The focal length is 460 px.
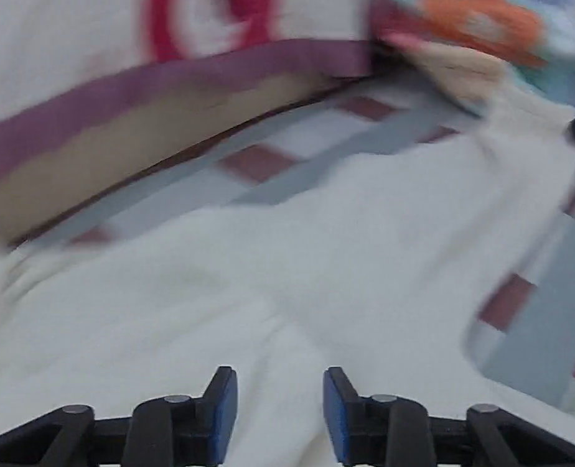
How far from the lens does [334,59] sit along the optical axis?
1.904ft

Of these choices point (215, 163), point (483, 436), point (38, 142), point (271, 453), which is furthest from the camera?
point (215, 163)

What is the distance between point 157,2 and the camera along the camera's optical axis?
1.272 ft

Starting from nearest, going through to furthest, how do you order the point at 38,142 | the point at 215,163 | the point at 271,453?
the point at 271,453 → the point at 38,142 → the point at 215,163

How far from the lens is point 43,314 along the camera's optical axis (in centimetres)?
29.6

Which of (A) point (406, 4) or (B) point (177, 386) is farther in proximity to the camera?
(A) point (406, 4)

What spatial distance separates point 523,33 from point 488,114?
13.4 cm

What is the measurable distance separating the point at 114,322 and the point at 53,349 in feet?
0.158

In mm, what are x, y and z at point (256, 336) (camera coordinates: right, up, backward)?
(-21, -68, -304)

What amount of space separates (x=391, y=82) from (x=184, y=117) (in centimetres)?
35.4

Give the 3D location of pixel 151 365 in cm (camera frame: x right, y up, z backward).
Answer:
(-8.7, -8.3, -28.0)

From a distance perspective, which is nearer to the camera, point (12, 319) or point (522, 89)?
point (12, 319)

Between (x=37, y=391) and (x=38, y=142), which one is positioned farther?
(x=38, y=142)

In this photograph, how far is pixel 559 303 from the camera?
350mm

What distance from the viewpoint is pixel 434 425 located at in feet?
0.299

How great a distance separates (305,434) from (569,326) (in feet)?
0.796

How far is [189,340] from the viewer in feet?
0.974

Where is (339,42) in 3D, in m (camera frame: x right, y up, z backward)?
(0.068, 0.251, -0.573)

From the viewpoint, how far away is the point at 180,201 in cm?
44.3

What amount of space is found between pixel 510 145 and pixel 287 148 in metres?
0.277

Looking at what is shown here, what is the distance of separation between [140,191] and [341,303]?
23.6 cm

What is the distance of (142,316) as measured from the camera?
306mm

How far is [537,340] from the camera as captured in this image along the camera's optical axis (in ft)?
1.056
